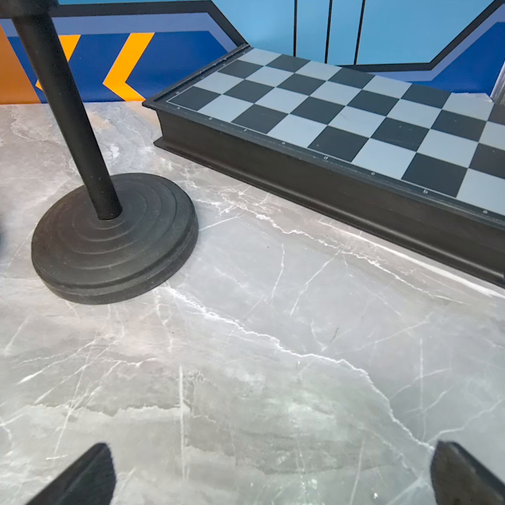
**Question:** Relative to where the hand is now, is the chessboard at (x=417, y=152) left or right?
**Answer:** right

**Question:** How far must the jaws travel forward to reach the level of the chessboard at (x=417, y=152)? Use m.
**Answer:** 0.188 m

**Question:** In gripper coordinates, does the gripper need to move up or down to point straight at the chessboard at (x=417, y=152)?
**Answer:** up

